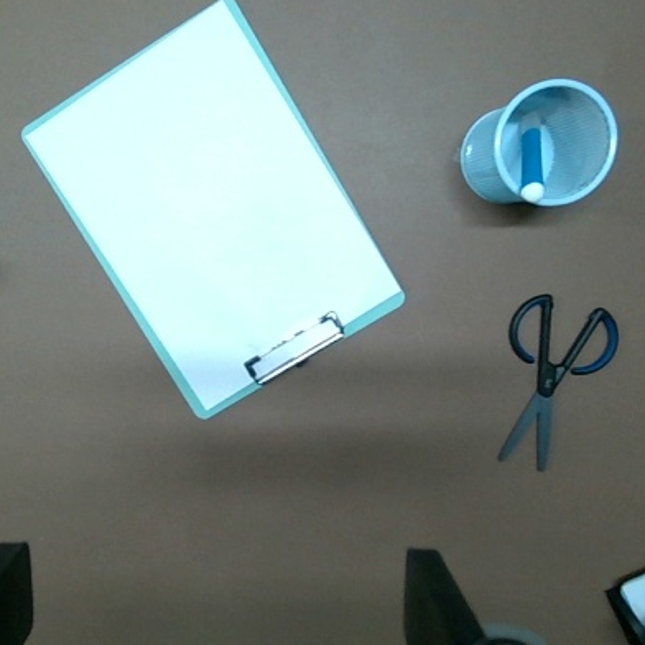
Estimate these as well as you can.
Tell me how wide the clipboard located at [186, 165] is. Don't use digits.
Two hundred eighteen millimetres.
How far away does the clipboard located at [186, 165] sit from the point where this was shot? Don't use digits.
Five hundred sixty-four millimetres.
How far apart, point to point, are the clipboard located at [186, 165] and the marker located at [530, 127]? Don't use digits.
Two hundred ninety-three millimetres.
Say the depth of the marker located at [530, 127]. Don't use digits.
Five hundred twenty-three millimetres.
